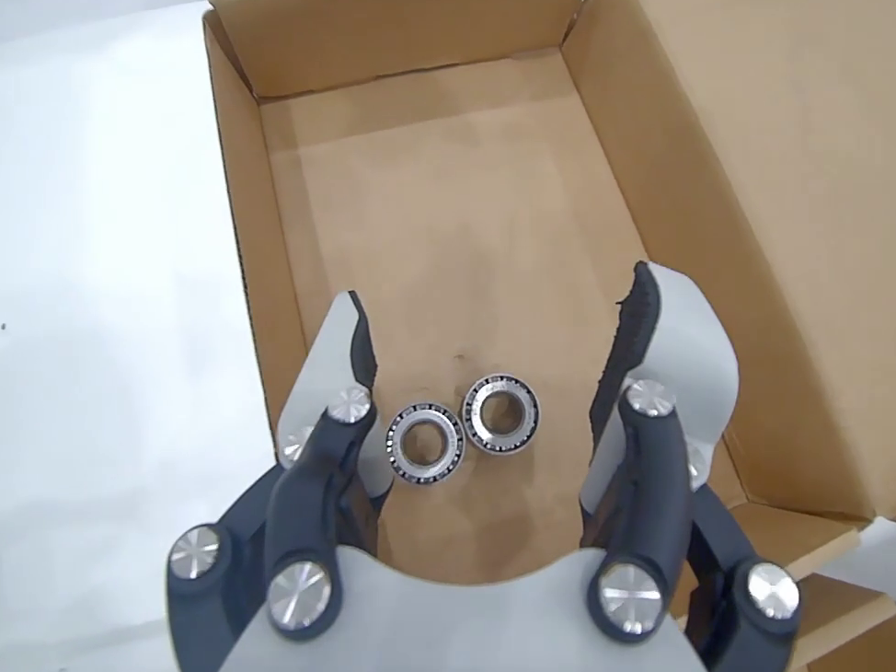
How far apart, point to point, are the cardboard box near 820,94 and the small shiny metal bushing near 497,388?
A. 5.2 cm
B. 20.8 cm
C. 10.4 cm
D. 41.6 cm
B
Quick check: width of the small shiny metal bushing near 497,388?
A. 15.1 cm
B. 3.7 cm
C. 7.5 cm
B
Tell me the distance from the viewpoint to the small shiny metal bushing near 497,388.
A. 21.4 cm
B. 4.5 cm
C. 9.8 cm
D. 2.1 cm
A
